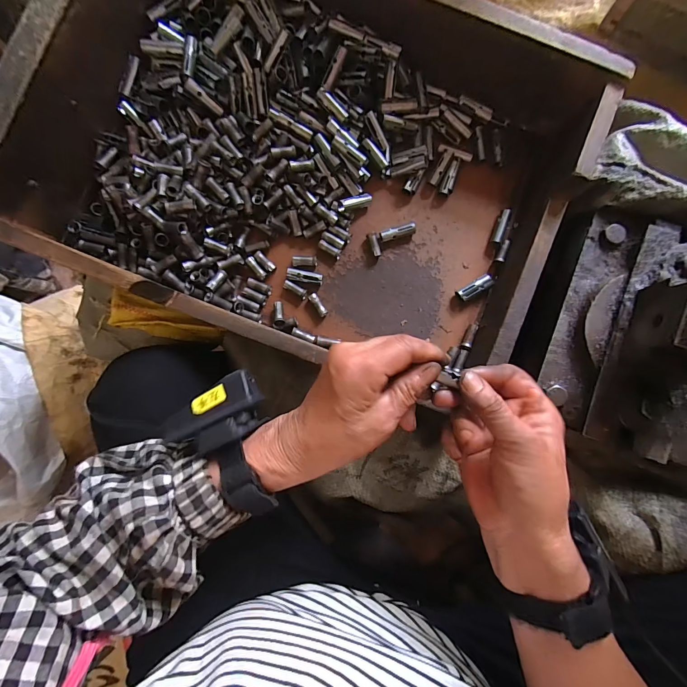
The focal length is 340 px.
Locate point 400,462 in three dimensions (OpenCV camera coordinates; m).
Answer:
(0.059, 0.124, 0.358)

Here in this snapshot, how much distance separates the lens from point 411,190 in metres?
0.36

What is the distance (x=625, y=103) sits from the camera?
0.35 m

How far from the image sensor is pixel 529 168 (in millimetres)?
374

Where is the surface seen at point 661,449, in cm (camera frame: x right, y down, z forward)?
(28.0, 9.3, 30.2)

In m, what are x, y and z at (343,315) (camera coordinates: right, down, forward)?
(0.000, -0.029, 0.363)

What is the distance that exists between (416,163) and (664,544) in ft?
1.43

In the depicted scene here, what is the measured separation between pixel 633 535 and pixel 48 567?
1.575 feet

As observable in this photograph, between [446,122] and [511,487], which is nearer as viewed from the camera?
[511,487]

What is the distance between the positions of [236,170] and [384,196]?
15.2 centimetres

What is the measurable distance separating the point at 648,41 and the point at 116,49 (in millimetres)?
552

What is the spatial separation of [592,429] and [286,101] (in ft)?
1.39

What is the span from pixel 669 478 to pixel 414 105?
0.45 m

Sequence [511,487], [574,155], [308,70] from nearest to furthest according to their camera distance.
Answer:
[511,487]
[574,155]
[308,70]

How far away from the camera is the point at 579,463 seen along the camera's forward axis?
0.36m

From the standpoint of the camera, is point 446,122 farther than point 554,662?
Yes

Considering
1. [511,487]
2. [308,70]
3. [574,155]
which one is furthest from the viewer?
[308,70]

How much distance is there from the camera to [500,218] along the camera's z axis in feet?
1.19

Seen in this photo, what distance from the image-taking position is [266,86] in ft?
1.09

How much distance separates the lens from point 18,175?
0.28 m

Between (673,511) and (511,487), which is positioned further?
(673,511)

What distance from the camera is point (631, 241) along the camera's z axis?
1.068 ft

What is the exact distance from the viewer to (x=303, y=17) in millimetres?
318
